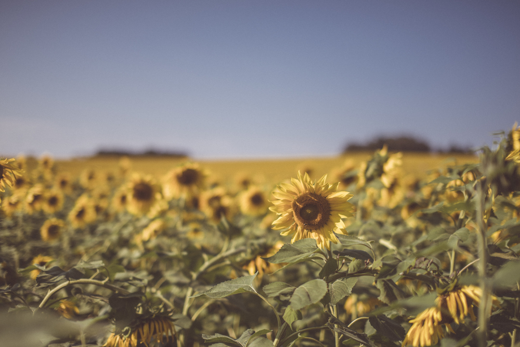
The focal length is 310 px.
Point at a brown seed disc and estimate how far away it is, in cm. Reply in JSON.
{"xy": [311, 211], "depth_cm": 71.1}
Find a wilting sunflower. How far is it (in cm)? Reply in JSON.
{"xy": [310, 210], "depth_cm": 71.1}
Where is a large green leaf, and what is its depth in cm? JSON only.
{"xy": [230, 288], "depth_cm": 58.0}
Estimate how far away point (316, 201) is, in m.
0.703
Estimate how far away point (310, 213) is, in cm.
71.1
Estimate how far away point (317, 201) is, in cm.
70.3
